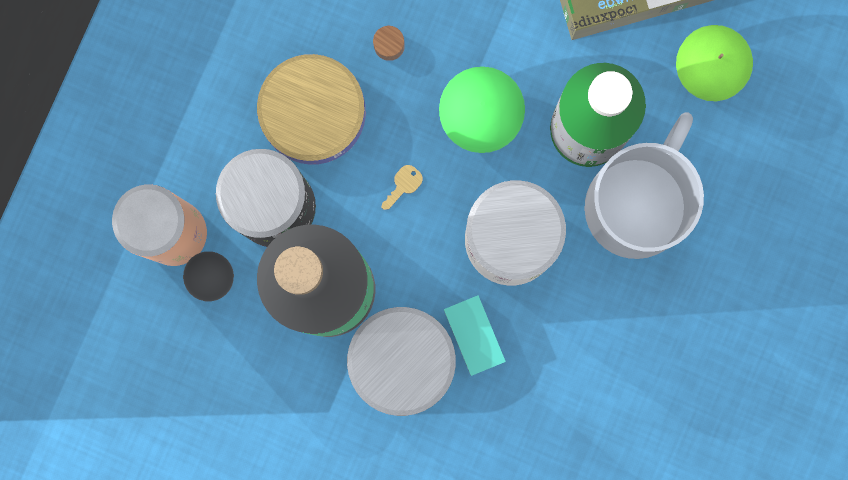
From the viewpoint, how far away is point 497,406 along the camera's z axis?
1428 mm

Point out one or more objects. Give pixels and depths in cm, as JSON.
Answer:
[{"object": "block", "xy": [474, 335], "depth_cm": 141.3}]

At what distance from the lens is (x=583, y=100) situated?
4.197 feet

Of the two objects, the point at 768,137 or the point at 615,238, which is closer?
the point at 615,238

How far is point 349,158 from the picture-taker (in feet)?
4.735

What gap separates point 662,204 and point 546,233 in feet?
0.487

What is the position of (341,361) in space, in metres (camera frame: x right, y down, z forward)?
(-0.066, 0.097, 1.432)

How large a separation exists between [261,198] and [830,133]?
46.6cm

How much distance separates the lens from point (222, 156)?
56.87 inches

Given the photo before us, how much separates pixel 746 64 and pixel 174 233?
462mm

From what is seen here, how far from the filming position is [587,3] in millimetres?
1407

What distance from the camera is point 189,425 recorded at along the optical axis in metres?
1.430

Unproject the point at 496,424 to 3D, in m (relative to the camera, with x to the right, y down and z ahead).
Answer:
(0.058, 0.147, 1.427)

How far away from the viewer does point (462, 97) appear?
4.533 feet

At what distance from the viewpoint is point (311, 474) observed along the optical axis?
1426 mm

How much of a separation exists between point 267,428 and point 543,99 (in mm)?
345
